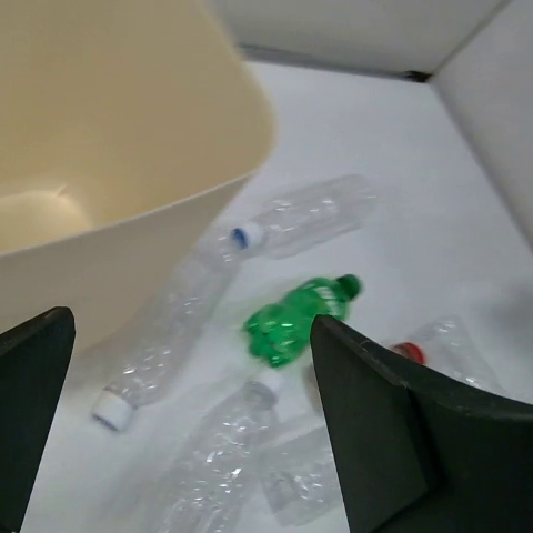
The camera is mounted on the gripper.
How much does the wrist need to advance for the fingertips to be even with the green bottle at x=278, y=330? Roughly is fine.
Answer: Close to 15 cm.
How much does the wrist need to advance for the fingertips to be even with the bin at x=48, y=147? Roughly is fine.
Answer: Close to 24 cm.
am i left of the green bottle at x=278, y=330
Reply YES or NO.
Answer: YES
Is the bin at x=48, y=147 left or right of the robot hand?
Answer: Should be left.
